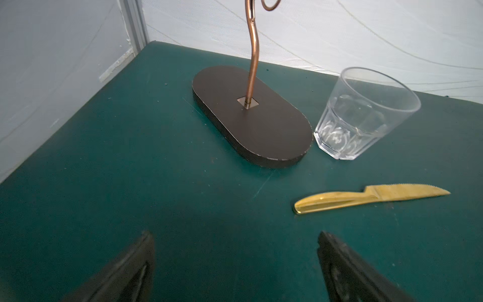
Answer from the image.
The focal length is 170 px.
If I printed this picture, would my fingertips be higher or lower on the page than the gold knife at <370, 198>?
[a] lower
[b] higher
a
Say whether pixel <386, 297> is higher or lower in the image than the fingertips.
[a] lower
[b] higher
a
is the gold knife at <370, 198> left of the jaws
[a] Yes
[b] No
b
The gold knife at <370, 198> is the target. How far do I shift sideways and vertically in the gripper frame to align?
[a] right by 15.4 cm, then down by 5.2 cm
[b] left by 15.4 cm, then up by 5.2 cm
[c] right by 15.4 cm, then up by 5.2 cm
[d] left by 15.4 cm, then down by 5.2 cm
a
